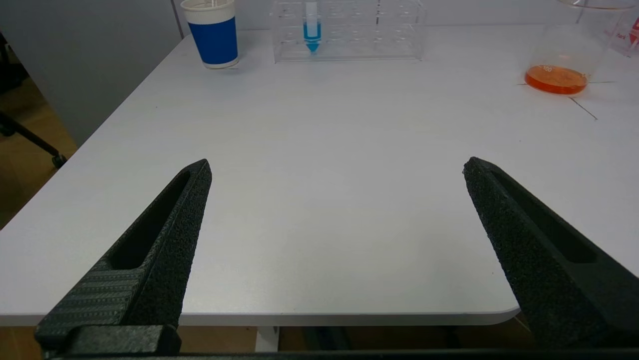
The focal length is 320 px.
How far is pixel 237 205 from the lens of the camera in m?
0.288

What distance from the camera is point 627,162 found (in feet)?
1.012

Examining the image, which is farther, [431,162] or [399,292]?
[431,162]

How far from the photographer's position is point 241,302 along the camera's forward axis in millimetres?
220

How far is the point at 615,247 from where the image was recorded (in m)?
0.239

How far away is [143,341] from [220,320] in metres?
0.176

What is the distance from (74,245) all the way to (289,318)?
0.625 ft

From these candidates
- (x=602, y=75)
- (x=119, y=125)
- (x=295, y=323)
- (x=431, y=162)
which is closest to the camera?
(x=295, y=323)

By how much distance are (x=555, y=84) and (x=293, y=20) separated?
0.400 metres

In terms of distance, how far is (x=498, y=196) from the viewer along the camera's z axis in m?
0.098

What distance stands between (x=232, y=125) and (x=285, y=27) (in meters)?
0.251

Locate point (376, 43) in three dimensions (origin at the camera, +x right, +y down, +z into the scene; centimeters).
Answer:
(10.3, -22.9, 54.9)

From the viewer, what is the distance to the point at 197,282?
0.232 m

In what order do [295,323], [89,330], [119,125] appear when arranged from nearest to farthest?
1. [89,330]
2. [295,323]
3. [119,125]

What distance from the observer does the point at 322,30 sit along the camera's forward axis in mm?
558

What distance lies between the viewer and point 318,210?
0.917ft

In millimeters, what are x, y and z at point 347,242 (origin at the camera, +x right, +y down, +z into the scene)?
(25, 51, 253)

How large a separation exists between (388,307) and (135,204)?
237mm

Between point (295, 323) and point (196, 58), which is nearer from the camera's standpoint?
point (295, 323)

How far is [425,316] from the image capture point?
0.210 m

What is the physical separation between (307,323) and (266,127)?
0.766ft

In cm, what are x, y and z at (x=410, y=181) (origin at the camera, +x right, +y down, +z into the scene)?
(8.8, 0.3, 30.2)
